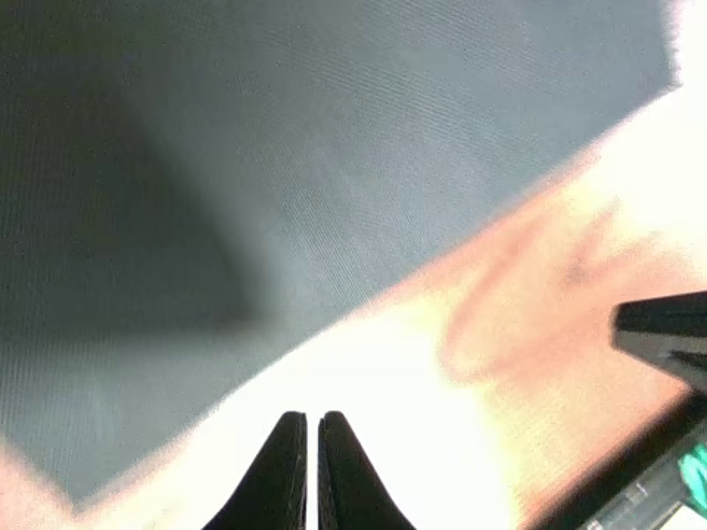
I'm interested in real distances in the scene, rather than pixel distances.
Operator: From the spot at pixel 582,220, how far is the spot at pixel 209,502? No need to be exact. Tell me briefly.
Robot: Estimated: 244 millimetres.
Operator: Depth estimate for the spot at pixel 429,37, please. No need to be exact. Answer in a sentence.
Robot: Its depth is about 202 millimetres.
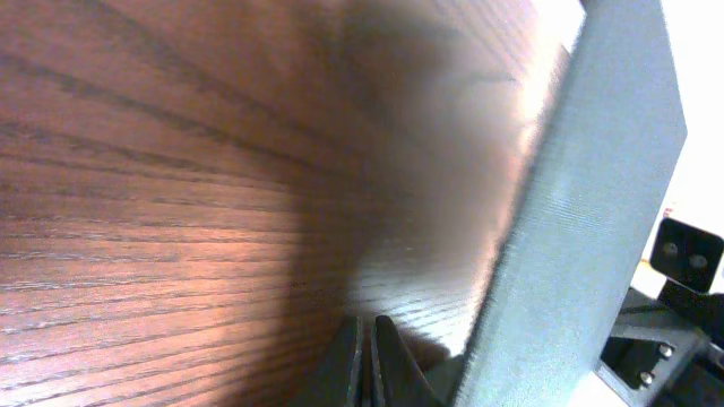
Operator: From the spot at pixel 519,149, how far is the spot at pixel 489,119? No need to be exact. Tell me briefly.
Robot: Estimated: 71 millimetres.
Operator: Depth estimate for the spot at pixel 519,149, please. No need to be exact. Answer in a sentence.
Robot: Its depth is about 311 millimetres.
